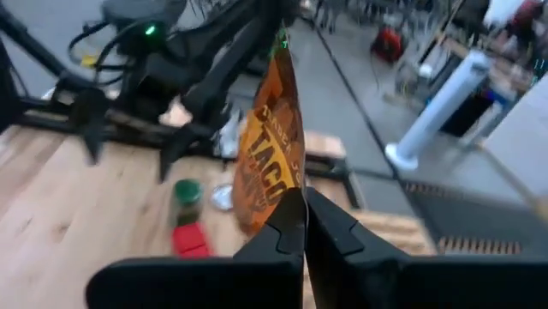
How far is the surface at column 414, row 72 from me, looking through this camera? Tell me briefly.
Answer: Its depth is about 3.54 meters.
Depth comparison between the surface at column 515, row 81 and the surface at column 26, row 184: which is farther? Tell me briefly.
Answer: The surface at column 515, row 81, it's more distant.
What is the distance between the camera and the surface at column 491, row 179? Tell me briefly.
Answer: The camera is 2.47 meters from the surface at column 491, row 179.
